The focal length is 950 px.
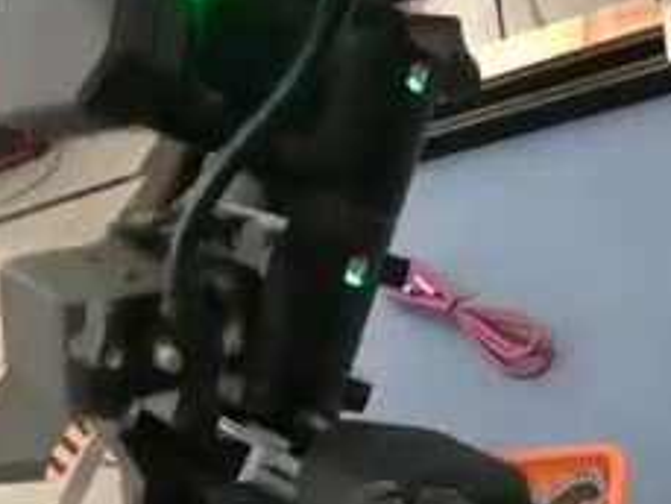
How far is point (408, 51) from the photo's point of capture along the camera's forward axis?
28.1 cm

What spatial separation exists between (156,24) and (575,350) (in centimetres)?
33.0

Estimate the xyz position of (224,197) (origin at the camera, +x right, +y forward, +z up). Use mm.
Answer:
(-30, 262, 14)

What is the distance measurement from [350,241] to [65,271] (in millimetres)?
80

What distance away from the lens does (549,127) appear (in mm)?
691

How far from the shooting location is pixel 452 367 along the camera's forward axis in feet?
1.70

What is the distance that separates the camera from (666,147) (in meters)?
0.61

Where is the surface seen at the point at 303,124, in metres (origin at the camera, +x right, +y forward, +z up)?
(-0.009, 0.264, 0.034)

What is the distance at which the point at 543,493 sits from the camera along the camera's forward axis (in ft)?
1.23

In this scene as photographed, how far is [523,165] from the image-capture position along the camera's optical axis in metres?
0.66

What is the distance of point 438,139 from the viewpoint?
0.72 metres

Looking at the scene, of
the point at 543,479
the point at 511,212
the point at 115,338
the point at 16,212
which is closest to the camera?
the point at 115,338

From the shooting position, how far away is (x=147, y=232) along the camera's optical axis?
27.2 centimetres

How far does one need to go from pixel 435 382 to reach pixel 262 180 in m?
0.27

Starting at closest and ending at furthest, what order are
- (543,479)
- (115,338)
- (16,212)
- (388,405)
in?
(115,338) → (543,479) → (388,405) → (16,212)

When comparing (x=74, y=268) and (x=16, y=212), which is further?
(x=16, y=212)

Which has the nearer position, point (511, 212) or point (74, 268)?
point (74, 268)

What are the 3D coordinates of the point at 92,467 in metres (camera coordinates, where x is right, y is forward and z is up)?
(-0.573, 2.184, -0.508)

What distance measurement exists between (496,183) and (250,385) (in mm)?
422

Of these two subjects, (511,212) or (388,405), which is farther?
(511,212)

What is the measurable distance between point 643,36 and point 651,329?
30.9 cm

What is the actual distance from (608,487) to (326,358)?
0.15 meters

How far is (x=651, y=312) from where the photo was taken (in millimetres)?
489
